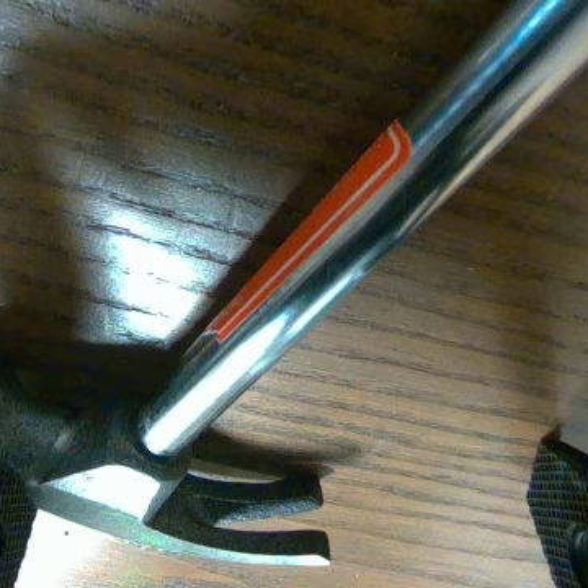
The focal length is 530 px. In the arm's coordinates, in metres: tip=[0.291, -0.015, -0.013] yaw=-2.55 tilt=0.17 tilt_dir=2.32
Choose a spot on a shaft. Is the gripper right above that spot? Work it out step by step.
Shaft: at (551, 33)
Where the gripper would land: (278, 485)
Error right in the image ~ 0.026 m
Error up in the image ~ 0.074 m
Image right, in the arm's axes = (cos(yaw), sin(yaw)) = (cos(-2.55), sin(-2.55)) = (-0.830, -0.558)
Image up, in the arm's axes = (-sin(yaw), cos(yaw)) = (0.558, -0.830)
Move = error right * image right + error up * image up = 0.026 * (-0.830, -0.558) + 0.074 * (0.558, -0.830) = (0.020, -0.076) m
Target = tip + move = (0.291, -0.015) + (0.020, -0.076) = (0.311, -0.091) m
Length of the move = sqrt(0.020**2 + (-0.076)**2) = 0.079 m
Lined up (within 0.02 m)? 0.079 >= 0.02, so no
